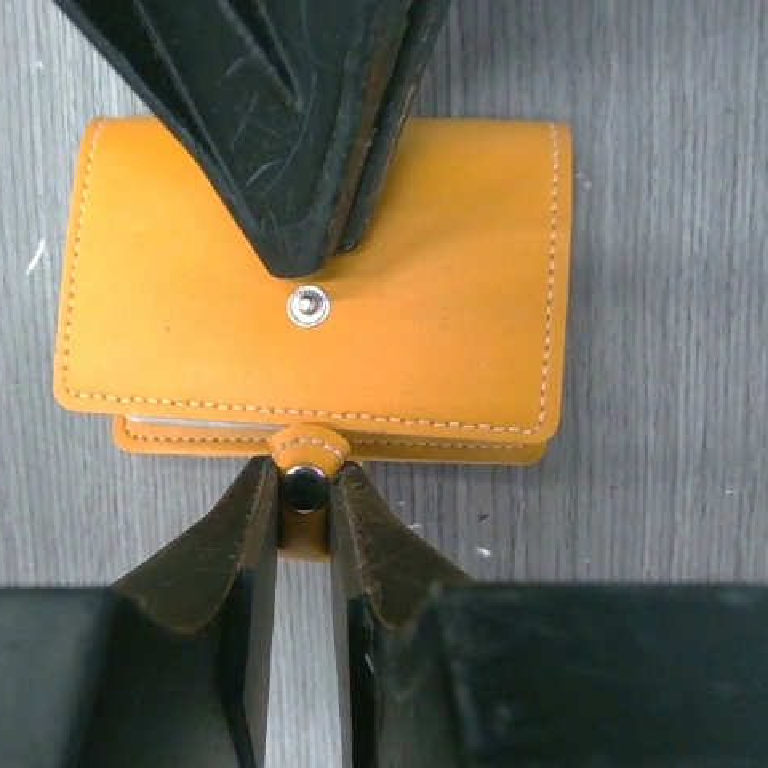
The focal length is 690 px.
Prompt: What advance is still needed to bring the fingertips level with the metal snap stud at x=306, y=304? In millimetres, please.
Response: Around 21 millimetres.

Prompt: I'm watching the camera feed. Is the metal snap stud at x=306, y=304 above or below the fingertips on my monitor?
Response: Above.

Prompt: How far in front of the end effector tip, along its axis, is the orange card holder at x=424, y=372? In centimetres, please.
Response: Around 0.9 centimetres.

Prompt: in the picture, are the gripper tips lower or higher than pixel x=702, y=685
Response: Higher.

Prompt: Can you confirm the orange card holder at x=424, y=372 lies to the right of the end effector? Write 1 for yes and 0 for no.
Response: 1

